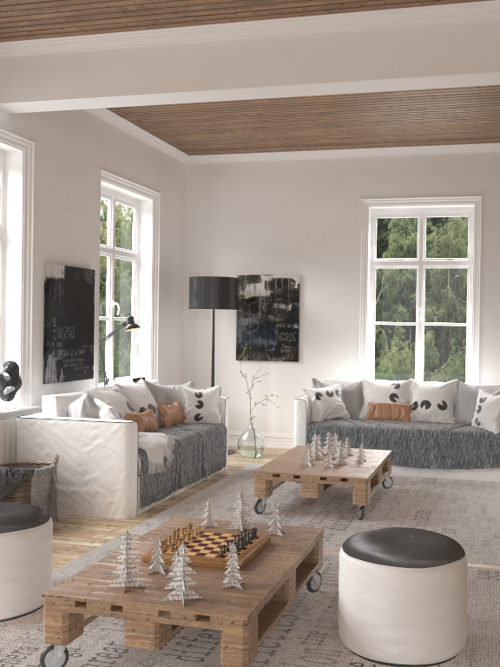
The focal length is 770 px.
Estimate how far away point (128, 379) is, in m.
7.245
